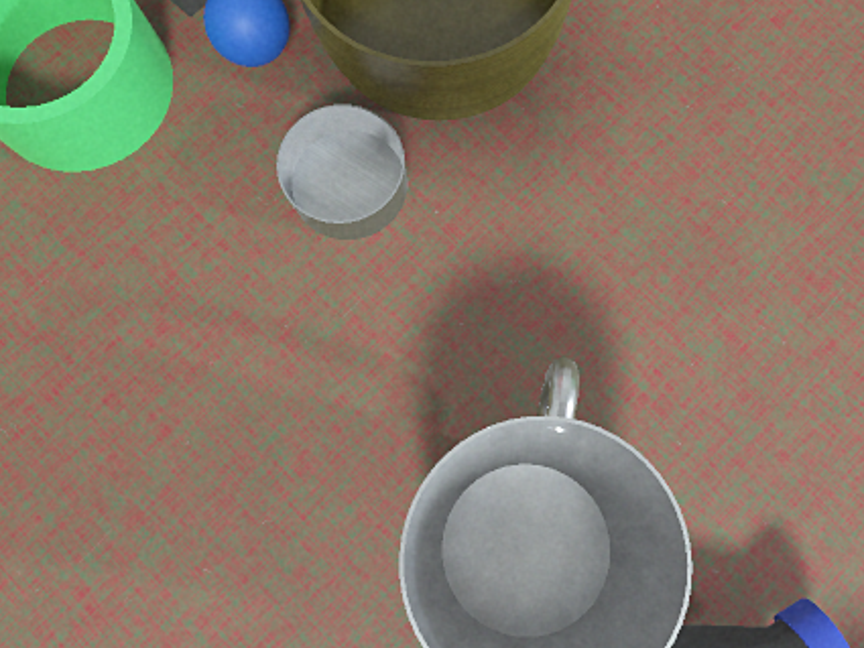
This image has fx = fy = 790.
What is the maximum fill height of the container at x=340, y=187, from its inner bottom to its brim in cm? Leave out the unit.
2.2
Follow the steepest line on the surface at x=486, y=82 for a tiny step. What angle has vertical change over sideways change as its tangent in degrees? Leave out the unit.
86
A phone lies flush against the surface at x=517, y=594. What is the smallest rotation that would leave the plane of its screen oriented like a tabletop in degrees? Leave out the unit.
0
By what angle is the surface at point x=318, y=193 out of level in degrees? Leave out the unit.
0
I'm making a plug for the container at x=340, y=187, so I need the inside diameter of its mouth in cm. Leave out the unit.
5.6
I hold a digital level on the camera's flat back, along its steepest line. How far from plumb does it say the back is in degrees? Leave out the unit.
76
